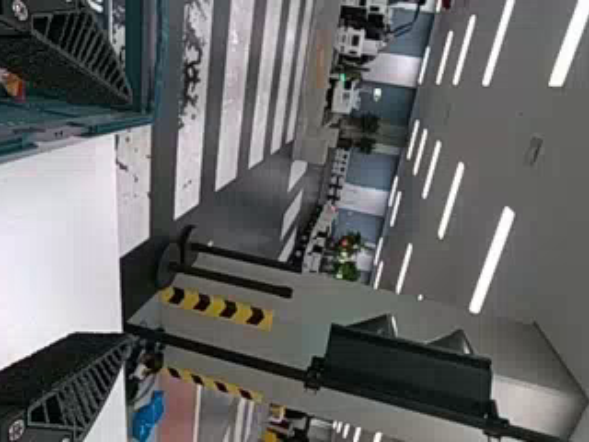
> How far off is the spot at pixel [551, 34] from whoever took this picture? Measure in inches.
~155.7 in.
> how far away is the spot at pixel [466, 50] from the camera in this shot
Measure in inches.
~295.9 in.
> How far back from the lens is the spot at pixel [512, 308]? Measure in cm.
~351.0 cm.
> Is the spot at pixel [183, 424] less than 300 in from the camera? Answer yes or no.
Yes.
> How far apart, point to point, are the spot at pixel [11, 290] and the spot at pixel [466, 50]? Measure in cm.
~853.1 cm.
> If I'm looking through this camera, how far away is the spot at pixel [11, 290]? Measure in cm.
~49.4 cm.
